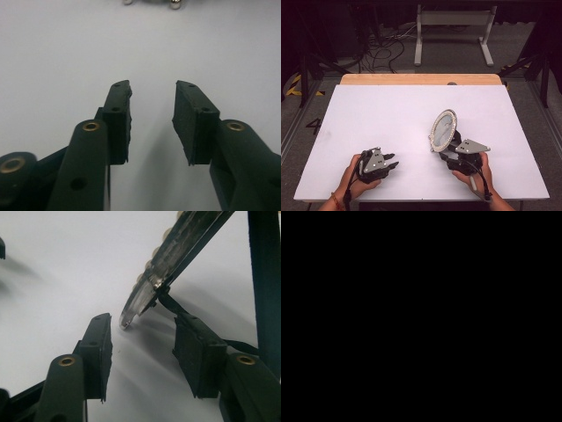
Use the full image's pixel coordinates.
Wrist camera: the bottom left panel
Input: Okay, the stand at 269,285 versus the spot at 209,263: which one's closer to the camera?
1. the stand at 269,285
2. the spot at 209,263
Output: 1
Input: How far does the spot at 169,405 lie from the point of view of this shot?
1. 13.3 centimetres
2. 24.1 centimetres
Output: 1
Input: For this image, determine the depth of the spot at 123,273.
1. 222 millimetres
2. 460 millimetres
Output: 1
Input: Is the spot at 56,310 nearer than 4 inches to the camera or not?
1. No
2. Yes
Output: 1
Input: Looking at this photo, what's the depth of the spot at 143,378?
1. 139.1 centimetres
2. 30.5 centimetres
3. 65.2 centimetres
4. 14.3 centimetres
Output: 4
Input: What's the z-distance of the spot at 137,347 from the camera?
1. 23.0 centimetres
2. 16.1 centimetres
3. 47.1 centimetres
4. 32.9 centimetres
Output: 2
